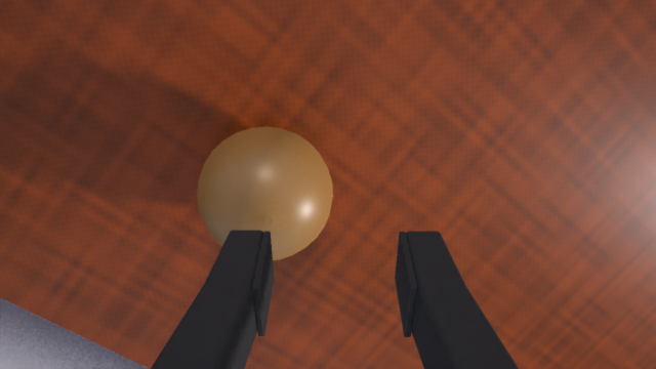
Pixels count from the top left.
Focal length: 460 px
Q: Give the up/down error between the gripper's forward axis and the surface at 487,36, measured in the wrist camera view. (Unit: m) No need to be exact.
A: 0.03 m up
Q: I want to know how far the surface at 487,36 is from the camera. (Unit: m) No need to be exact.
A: about 0.16 m
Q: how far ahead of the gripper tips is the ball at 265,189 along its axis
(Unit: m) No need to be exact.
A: about 0.02 m
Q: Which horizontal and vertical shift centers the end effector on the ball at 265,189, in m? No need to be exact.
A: 0.02 m to the left; 0.01 m up
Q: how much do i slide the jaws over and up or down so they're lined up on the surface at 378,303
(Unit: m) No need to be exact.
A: 0.02 m to the right; 0.07 m down
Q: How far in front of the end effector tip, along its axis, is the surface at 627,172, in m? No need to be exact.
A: about 0.08 m
